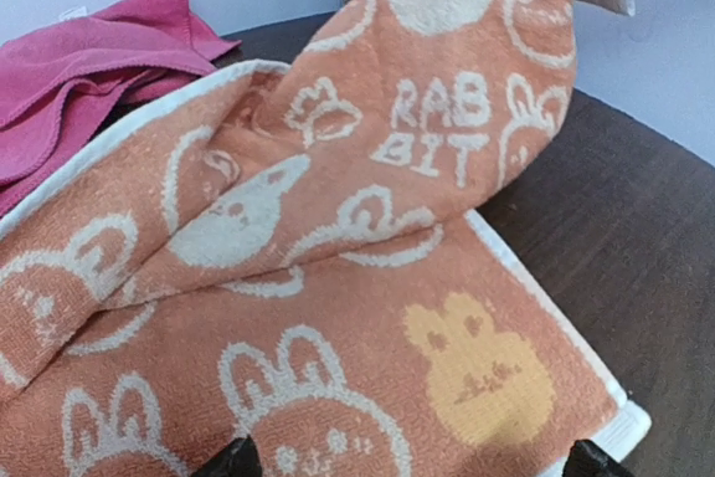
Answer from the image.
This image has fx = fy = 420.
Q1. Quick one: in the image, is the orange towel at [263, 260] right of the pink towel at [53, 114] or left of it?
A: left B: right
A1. B

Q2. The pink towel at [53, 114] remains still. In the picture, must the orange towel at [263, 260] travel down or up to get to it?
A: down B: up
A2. B

